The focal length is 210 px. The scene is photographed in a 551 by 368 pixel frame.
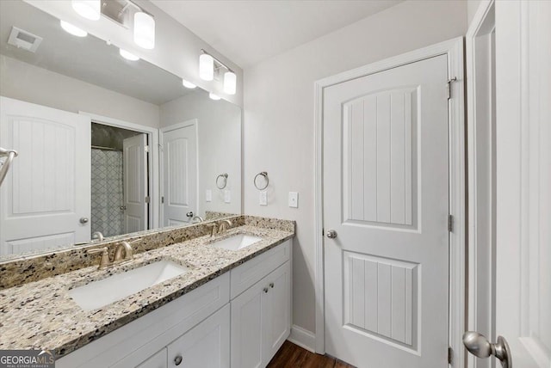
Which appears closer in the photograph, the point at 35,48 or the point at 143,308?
the point at 143,308

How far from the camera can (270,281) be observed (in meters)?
1.43

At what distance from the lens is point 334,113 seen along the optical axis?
153 centimetres

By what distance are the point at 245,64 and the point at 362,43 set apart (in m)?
1.01

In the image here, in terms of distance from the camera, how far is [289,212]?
1.75 meters

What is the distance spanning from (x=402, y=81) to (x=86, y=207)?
1890mm

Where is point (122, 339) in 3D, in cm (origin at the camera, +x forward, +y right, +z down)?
(67, -48, 49)

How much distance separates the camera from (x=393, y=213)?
1336 mm

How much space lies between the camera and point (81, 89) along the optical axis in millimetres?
1070

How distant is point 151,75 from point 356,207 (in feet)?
5.20

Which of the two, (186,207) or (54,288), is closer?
(54,288)

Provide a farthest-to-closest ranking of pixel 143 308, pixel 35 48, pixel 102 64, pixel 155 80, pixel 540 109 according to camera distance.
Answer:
1. pixel 155 80
2. pixel 102 64
3. pixel 35 48
4. pixel 143 308
5. pixel 540 109

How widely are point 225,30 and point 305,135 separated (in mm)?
965

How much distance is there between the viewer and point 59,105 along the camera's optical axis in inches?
39.5

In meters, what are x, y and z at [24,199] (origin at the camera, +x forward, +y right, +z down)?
(0.91, -1.07, 0.06)

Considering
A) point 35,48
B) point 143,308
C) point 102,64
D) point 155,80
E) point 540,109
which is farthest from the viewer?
point 155,80

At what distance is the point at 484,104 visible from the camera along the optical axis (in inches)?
40.3

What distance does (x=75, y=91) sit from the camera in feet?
3.44

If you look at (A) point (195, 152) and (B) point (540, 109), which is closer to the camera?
(B) point (540, 109)

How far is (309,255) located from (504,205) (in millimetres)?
1321

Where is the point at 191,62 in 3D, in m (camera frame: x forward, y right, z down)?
(1.58, -0.62, -0.90)

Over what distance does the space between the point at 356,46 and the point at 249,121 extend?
3.33ft

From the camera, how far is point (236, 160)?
196 cm
